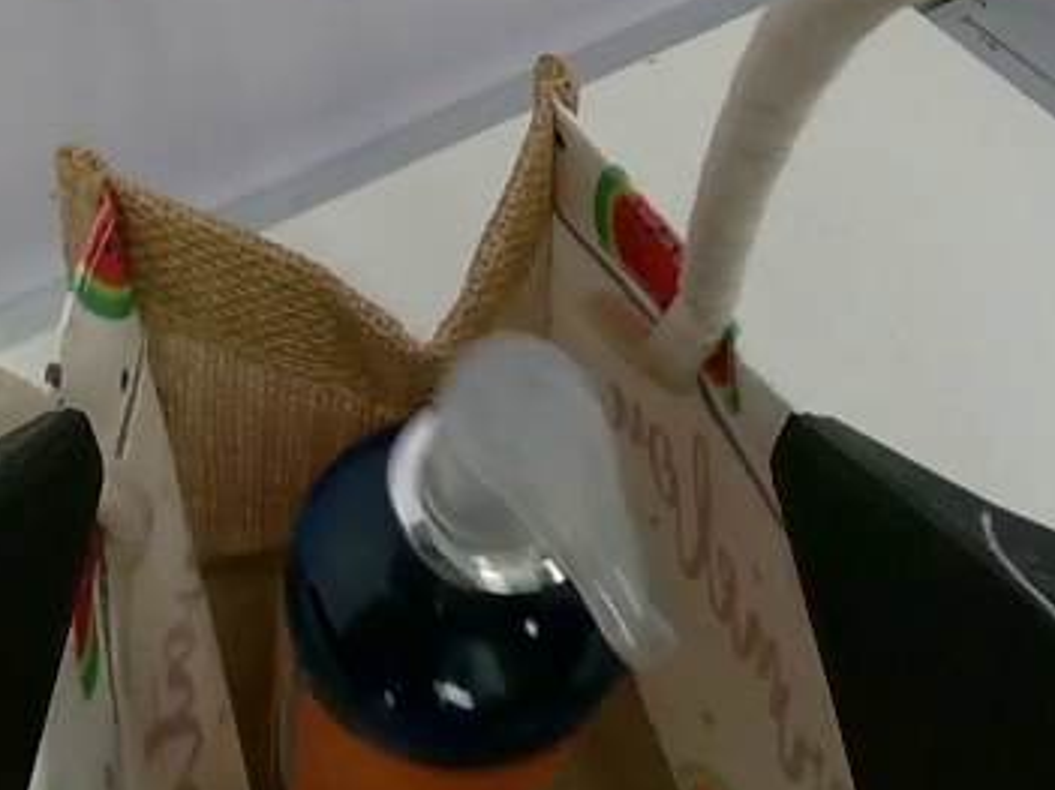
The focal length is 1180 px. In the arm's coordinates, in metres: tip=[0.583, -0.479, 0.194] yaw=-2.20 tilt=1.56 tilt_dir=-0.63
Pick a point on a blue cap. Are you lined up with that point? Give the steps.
Blue cap: pixel (416, 695)
Where the gripper would land, going straight down: (442, 482)
Error right in the image ≈ -0.002 m
Error up in the image ≈ -0.020 m
Image right, in the arm's axes = (cos(yaw), sin(yaw)) = (cos(-2.20), sin(-2.20)) = (-0.589, -0.808)
Image up, in the arm's axes = (-sin(yaw), cos(yaw)) = (0.808, -0.589)
Move = error right × image right + error up × image up = -0.002 × (-0.589, -0.808) + (-0.020) × (0.808, -0.589) = (-0.015, 0.013) m
Goal = tip + move = (0.583, -0.479) + (-0.015, 0.013) = (0.568, -0.466) m
Length of the move = √((-0.015)² + 0.013²) = 0.01985 m
Lined up (within 0.02 m)? 0.01985 < 0.02, so yes
